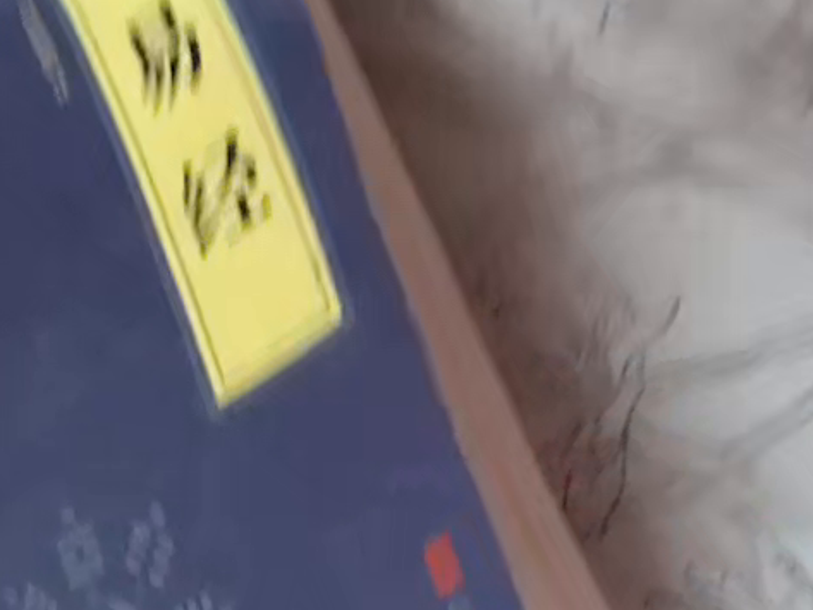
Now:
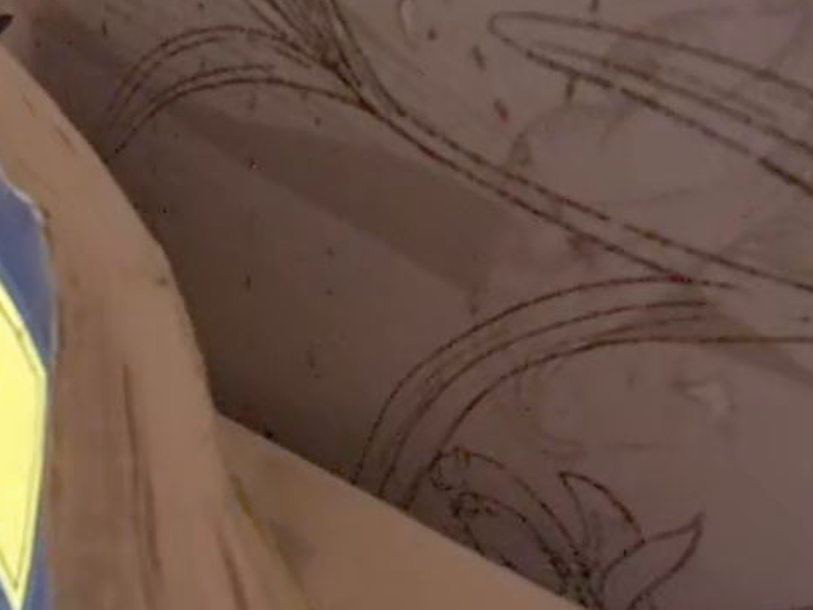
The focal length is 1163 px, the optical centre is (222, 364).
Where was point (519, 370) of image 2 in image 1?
[551, 209]
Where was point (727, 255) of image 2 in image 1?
[706, 122]
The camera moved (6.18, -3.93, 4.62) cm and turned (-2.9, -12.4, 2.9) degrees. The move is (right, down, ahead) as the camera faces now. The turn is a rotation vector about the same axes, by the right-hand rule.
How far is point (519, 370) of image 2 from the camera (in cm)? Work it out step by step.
In image 1: (551, 209)
Lens distortion: small, but non-square pixels can throw off triangulation
Depth by eye ≈ 13.5 cm
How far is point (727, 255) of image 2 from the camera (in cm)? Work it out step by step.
In image 1: (706, 122)
Lens distortion: small, but non-square pixels can throw off triangulation
Depth by eye ≈ 11.5 cm
